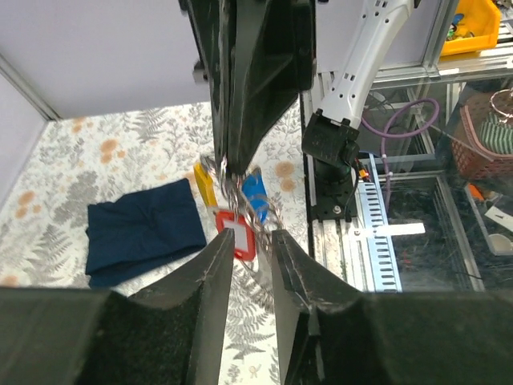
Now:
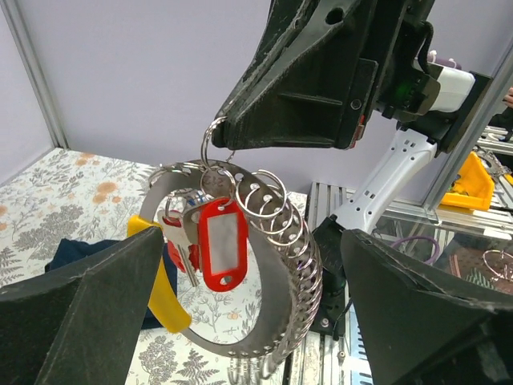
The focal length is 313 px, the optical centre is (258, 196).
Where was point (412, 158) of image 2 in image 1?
[386, 20]
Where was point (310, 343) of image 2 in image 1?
[328, 230]
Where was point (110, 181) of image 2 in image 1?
[109, 139]
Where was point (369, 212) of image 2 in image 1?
[353, 96]
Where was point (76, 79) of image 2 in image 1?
[31, 46]
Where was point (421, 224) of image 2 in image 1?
[423, 84]
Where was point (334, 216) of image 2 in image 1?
[320, 111]
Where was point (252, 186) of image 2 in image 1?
moved
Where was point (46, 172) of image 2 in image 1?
[51, 149]
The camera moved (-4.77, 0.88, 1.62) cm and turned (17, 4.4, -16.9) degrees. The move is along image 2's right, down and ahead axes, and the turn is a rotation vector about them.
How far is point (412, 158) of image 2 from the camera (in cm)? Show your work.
In image 1: (386, 20)
Lens distortion: small
With the camera's turn undone = (386, 20) rotated by (-17, -4.4, 16.9) degrees = (376, 164)
Parallax in x = 376 - 412 = -36 px
Pixels from centre = 376 - 258 = 118 px
Depth = (focal length × move right - pixels from centre × move ahead) / parallax = (313 × (-4.77) - 118 × 1.62) / (-36) = (-1493.01 - 191.16) / (-36) = -1684.17 / (-36) = 46.8 cm
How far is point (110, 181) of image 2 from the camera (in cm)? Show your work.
In image 1: (109, 139)
Lens distortion: small
With the camera's turn undone = (109, 139) rotated by (-17, -4.4, 16.9) degrees = (94, 186)
Parallax in x = 94 - 110 = -16 px
Pixels from centre = 94 - 258 = -164 px
Depth = (focal length × move right - pixels from centre × move ahead) / parallax = (313 × (-4.77) - (-164) × 1.62) / (-16) = (-1493.01 - (-265.68)) / (-16) = -1227.33 / (-16) = 76.7 cm
